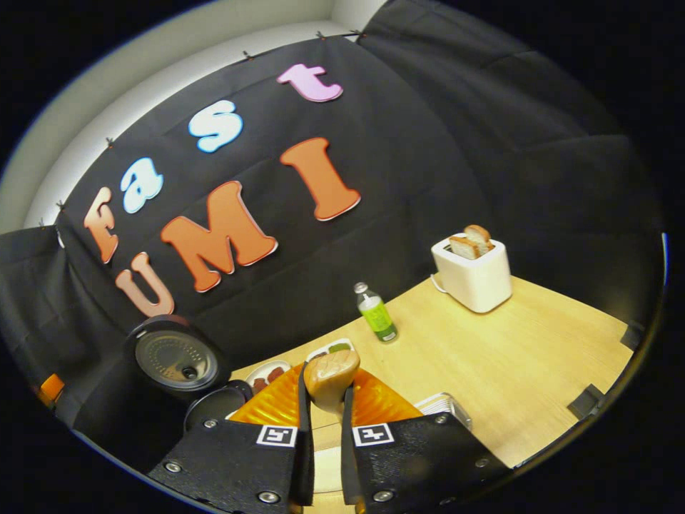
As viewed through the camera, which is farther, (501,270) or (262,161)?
(262,161)

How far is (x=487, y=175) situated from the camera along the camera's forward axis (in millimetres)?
694

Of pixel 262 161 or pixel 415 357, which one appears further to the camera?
pixel 262 161

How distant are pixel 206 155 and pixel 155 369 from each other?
770mm

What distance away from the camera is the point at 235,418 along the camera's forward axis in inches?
2.50

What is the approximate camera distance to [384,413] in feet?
0.250

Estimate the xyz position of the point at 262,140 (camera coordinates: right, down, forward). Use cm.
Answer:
(-26.4, -45.5, 65.1)

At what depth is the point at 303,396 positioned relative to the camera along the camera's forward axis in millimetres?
89

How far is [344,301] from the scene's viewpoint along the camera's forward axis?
0.829 m

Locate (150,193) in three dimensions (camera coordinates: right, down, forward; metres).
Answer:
(-0.718, -0.287, 0.603)

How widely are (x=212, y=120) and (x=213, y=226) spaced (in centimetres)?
47.0

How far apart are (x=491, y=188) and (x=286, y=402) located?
3.134 ft

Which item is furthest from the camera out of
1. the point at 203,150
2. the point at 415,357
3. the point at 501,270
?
the point at 203,150

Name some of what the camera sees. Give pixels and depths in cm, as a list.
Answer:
- wooden spoon (331, 374): 9.9 cm

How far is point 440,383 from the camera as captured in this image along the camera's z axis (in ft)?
1.213

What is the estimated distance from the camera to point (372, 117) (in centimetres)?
68.2

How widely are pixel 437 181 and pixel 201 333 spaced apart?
2.987 ft

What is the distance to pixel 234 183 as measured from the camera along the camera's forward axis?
2.180 ft
